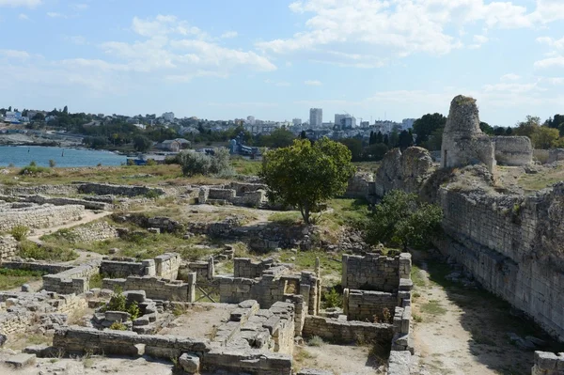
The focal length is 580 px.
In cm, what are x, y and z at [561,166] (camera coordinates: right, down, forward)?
(1657, -123, 3447)

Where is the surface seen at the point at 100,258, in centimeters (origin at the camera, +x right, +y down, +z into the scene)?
(-585, 230, 1870)

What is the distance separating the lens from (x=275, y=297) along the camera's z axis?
543 inches

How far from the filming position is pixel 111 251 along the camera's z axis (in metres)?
22.9

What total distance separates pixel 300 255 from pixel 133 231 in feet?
26.7

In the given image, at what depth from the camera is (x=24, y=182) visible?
1735 inches

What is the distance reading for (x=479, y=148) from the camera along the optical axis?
94.7ft

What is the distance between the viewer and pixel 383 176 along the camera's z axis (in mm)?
43031

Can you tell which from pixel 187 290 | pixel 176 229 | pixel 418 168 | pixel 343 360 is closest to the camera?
pixel 343 360

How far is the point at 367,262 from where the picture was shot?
16531 mm

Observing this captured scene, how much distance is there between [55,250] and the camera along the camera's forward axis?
2127cm

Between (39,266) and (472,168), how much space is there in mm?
19445

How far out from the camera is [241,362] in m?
8.41

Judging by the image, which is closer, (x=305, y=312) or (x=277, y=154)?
(x=305, y=312)

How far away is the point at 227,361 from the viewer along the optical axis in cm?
848

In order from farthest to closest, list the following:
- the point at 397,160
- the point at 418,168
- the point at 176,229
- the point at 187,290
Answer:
the point at 397,160 > the point at 418,168 > the point at 176,229 > the point at 187,290

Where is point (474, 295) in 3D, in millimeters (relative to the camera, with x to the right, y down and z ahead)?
(5779, 3250, 17484)

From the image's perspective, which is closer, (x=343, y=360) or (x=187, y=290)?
(x=343, y=360)

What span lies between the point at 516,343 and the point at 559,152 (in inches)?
1285

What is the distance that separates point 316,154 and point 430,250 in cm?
735

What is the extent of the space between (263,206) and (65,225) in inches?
485

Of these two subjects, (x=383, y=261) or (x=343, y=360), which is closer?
(x=343, y=360)

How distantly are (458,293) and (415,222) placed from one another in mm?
5833
